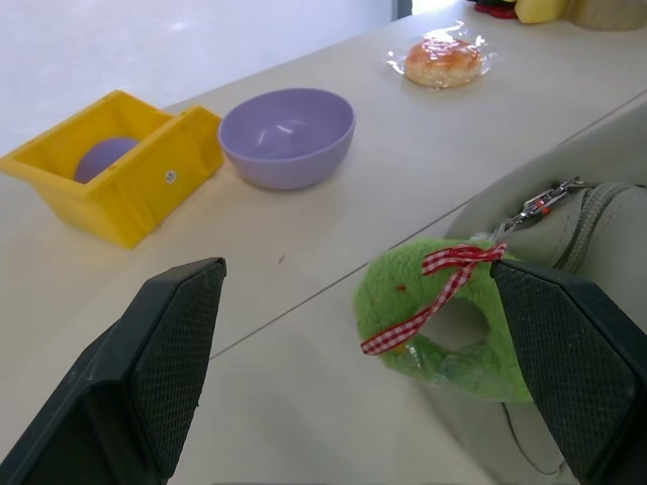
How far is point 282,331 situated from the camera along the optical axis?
11.54 inches

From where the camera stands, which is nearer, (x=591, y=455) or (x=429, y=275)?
(x=591, y=455)

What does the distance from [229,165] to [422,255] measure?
351 millimetres

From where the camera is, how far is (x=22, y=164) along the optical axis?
13.83 inches

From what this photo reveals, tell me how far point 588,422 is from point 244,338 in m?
0.251

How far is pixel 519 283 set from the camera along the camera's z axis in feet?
0.298

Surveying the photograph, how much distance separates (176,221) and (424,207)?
24.0 centimetres

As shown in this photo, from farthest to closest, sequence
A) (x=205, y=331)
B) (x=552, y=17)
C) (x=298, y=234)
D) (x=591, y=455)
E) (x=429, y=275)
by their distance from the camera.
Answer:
(x=552, y=17) > (x=298, y=234) > (x=429, y=275) > (x=205, y=331) > (x=591, y=455)

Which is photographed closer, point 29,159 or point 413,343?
point 413,343

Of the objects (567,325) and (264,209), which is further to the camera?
(264,209)

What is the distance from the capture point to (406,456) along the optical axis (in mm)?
228

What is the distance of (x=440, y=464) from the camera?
8.81 inches

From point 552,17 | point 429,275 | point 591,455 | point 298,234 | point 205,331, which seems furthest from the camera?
point 552,17

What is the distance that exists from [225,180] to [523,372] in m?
0.386

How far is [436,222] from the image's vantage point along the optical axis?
13.95 inches

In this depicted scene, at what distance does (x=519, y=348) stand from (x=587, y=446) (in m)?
0.025

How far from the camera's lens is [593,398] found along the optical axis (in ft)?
0.213

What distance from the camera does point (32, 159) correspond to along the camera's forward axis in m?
0.369

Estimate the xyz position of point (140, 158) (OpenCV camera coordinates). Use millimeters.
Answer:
(-160, -75, 344)

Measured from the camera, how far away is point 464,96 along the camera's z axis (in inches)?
20.02

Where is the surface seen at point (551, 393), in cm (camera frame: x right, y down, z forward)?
(4.4, 2.9, 7.5)

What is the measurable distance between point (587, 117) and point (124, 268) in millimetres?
518

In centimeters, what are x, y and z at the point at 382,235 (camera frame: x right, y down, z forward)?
(5.1, -0.7, 35.0)
